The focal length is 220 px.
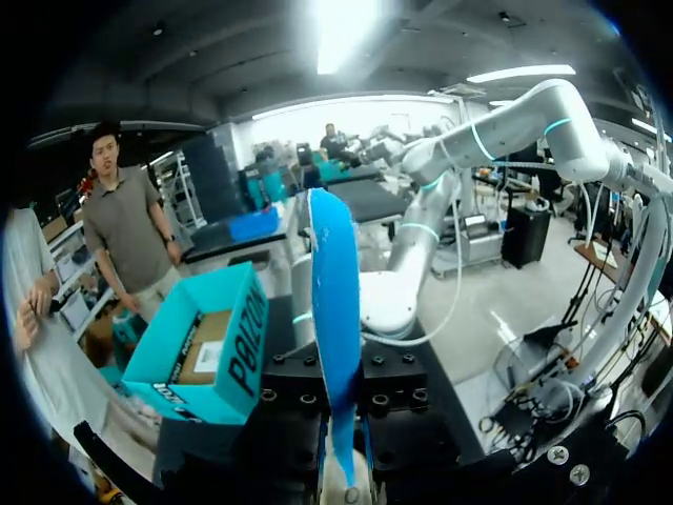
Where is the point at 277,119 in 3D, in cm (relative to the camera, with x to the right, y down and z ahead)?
(-144.6, -307.7, 406.3)

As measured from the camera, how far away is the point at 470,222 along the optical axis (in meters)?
1.700

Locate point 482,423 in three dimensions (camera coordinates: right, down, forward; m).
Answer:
(0.642, 0.757, 0.656)

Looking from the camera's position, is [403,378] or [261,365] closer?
[403,378]

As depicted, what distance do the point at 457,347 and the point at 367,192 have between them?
4.425ft

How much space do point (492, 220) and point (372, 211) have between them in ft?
4.533

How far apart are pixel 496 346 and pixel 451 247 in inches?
44.99

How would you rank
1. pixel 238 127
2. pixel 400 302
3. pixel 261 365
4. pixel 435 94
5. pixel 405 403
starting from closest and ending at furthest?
1. pixel 405 403
2. pixel 400 302
3. pixel 261 365
4. pixel 435 94
5. pixel 238 127

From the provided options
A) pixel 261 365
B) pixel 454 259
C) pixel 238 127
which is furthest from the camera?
pixel 238 127

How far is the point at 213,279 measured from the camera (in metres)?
0.598

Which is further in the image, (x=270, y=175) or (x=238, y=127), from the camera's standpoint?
(x=238, y=127)

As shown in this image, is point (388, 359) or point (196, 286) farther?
point (196, 286)

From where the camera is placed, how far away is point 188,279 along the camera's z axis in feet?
1.906

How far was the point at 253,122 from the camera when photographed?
4042 mm

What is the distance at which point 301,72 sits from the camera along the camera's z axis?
130.00 inches

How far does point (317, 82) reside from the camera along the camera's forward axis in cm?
359.1

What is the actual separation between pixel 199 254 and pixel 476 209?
7.745 feet

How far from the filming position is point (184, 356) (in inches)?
18.73

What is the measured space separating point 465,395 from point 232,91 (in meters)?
5.773

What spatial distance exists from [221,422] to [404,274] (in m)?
0.495

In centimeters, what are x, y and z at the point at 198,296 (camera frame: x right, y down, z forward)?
(-47.2, 12.2, 61.1)

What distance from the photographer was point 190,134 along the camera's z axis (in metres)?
3.574

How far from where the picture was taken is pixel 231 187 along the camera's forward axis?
4.853ft
